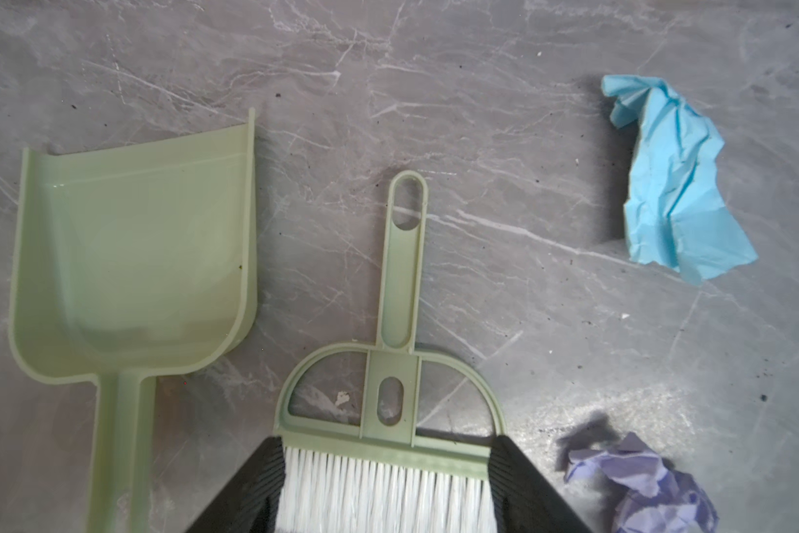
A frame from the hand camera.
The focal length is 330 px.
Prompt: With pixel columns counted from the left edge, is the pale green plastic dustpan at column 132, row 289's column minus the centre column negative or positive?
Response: negative

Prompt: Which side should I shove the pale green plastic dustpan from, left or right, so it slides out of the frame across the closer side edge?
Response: right

